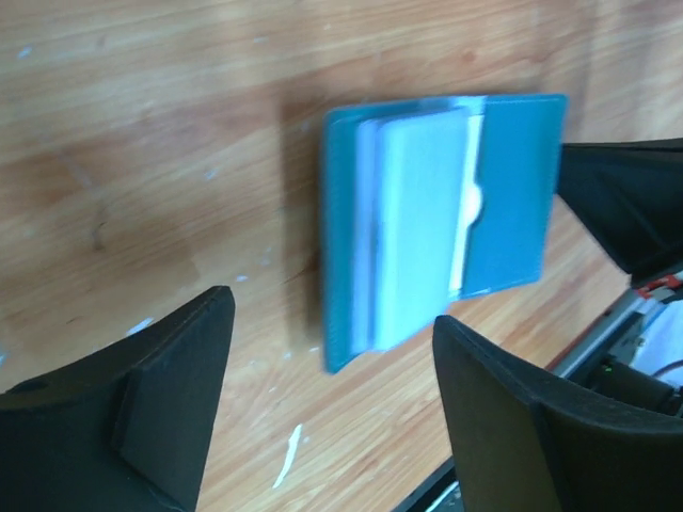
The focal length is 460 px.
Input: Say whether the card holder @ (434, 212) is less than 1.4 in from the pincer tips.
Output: no
